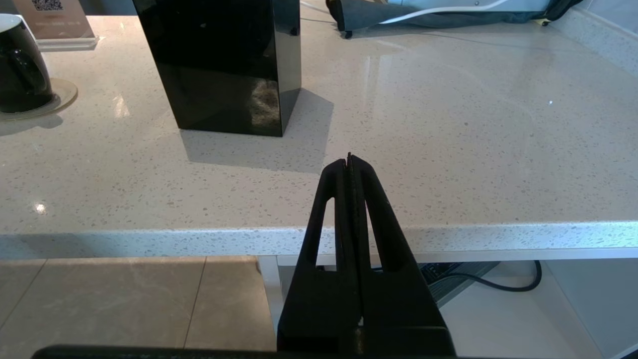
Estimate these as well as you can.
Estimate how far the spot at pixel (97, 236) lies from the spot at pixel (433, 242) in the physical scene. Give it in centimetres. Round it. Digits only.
30
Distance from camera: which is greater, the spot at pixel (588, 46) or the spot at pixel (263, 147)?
spot at pixel (588, 46)
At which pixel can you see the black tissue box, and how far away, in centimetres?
(224, 63), 32 cm
